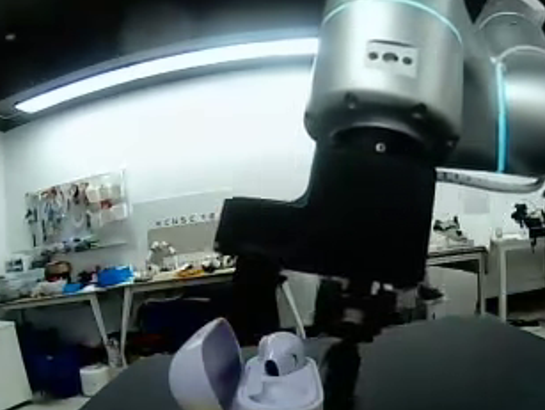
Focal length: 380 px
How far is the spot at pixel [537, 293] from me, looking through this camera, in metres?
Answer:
3.021 metres
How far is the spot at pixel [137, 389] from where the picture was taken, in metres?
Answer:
0.479 metres
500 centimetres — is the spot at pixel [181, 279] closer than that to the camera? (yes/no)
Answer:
yes
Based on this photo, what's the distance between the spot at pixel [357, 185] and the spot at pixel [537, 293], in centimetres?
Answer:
395.1 centimetres
